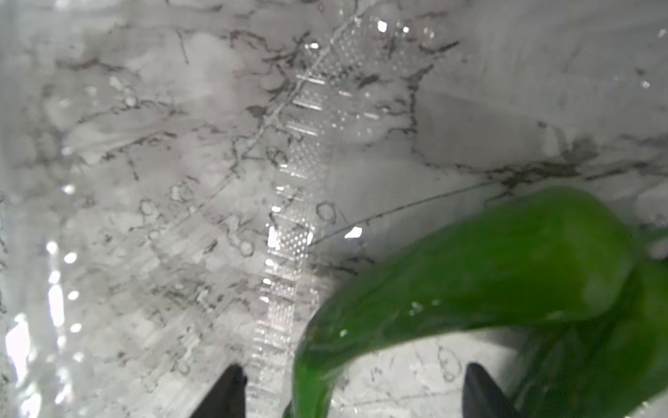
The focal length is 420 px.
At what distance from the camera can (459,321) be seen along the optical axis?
9.4cm

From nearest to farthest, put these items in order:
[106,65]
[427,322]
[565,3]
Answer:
[565,3] < [427,322] < [106,65]

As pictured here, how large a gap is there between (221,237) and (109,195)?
4.1cm

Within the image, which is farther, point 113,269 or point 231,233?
point 113,269

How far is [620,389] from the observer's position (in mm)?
89

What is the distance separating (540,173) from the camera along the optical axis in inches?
3.51

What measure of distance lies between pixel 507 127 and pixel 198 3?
80 mm

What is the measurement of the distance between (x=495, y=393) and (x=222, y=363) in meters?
0.091

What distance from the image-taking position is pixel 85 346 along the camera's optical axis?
0.170 meters

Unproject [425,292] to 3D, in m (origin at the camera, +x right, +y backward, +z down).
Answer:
(0.020, -0.094, 0.017)

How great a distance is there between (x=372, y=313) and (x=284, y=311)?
0.037 metres

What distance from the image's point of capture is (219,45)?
0.104 metres

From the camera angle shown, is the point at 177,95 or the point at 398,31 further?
the point at 177,95

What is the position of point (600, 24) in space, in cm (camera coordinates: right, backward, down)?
(5.2, -7.5, -3.3)

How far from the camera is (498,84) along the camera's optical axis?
0.085 m

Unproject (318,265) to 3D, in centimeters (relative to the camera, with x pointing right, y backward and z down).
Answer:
(-0.4, -11.9, 1.4)

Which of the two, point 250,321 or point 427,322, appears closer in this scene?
point 427,322

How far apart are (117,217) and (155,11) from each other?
6.4 centimetres

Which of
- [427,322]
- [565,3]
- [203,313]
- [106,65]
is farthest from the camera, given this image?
[203,313]

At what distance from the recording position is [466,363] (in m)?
0.114

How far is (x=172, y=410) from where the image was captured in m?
0.165

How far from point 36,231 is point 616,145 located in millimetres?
180

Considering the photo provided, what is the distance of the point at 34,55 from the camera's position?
4.95 inches
